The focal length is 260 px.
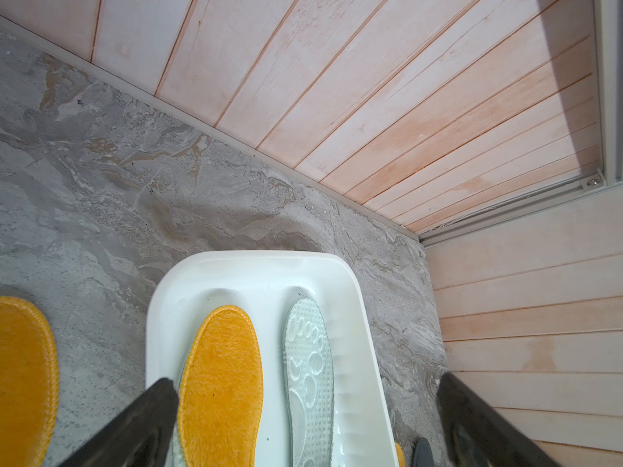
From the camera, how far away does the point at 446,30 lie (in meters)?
0.293

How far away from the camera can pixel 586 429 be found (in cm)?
48.1

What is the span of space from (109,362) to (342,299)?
0.803 ft

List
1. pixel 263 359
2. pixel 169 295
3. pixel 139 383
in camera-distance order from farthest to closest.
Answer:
pixel 263 359 → pixel 139 383 → pixel 169 295

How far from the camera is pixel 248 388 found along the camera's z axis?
245mm

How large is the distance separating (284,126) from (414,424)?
0.506 metres

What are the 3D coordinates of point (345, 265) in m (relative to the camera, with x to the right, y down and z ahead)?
(0.041, 0.038, 0.326)

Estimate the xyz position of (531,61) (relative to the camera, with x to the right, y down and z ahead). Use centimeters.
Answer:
(27.2, -19.9, 33.2)

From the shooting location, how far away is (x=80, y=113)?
24.6 centimetres

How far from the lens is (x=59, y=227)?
211 millimetres

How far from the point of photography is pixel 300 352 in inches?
12.57

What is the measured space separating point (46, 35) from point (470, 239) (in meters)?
0.801

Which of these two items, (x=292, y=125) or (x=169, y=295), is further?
(x=292, y=125)

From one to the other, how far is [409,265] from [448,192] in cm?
17.2

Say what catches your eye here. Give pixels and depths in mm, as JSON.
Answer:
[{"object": "white storage box", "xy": [247, 263], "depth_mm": 250}]

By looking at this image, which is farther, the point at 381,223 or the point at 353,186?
the point at 381,223

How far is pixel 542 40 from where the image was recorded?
1.022 ft

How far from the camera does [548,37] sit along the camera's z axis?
12.14 inches
